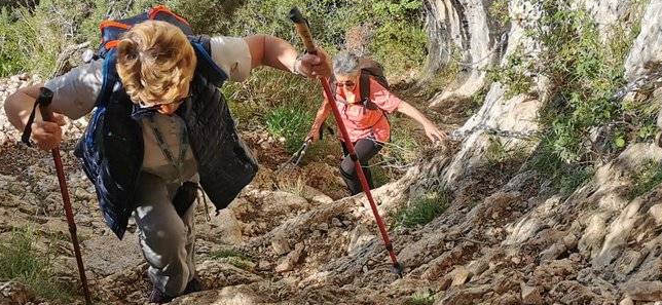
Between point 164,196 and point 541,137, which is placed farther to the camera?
point 541,137

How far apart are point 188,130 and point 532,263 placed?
1733mm

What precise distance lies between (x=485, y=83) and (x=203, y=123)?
6239mm

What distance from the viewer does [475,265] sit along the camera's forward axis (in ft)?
12.1

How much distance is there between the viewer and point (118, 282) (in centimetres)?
469

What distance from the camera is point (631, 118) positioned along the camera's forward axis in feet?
13.5

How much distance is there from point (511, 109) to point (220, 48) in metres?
2.62

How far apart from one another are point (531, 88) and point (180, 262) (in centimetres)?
270

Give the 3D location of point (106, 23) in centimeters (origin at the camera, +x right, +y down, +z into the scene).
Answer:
(-104, -60, 346)

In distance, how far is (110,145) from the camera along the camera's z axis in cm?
352

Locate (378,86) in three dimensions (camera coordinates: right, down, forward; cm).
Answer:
(39, -54, 627)

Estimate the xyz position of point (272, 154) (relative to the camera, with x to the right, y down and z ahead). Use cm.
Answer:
(-68, 2, 877)

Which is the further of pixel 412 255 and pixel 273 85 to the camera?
pixel 273 85

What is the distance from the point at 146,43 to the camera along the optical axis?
10.5 feet

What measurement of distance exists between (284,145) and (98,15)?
334 cm

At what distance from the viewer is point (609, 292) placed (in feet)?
9.79

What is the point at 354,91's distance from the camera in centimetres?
623

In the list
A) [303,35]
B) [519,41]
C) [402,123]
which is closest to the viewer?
[303,35]

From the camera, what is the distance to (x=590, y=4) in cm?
532

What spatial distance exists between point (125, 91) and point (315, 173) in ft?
16.4

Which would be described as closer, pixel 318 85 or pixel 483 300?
pixel 483 300

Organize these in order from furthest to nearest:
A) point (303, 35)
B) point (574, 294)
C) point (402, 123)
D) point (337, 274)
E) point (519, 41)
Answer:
point (402, 123) → point (519, 41) → point (337, 274) → point (303, 35) → point (574, 294)

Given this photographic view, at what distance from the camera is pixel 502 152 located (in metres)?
5.17
